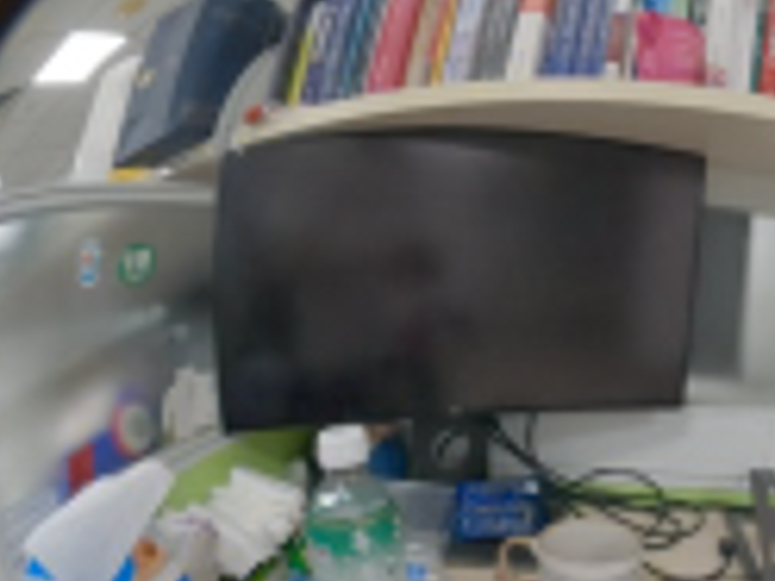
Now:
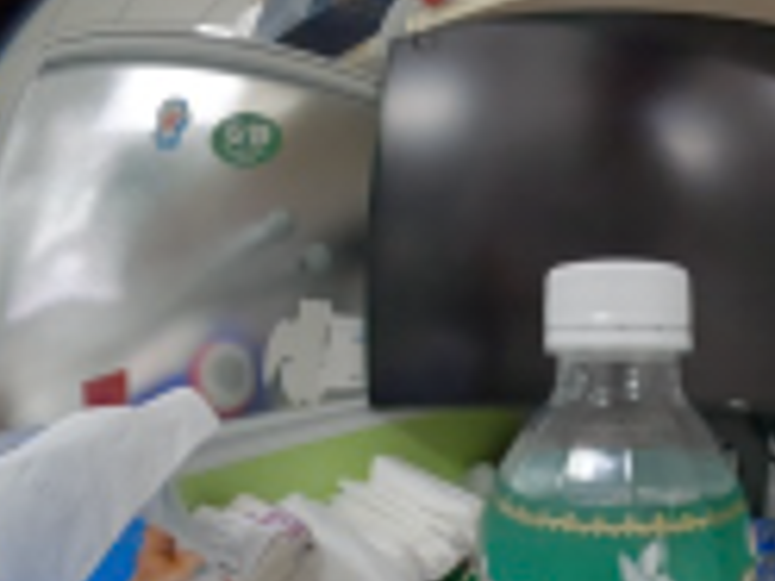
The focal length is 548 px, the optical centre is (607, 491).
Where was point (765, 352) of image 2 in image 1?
[475, 374]
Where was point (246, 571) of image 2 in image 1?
[184, 555]
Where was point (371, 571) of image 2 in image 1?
[246, 544]
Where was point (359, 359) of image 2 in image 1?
[213, 402]
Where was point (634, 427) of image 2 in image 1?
[353, 491]
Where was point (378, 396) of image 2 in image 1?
[227, 426]
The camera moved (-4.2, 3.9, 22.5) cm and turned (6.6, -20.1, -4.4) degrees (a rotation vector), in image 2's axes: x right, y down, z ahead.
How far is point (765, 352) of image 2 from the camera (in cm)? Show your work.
In image 1: (475, 374)
Lens distortion: too large to triangulate
Estimated depth ≈ 37.8 cm
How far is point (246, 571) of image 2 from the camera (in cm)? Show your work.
In image 1: (184, 555)
Lens distortion: too large to triangulate
Estimated depth ≈ 22.2 cm
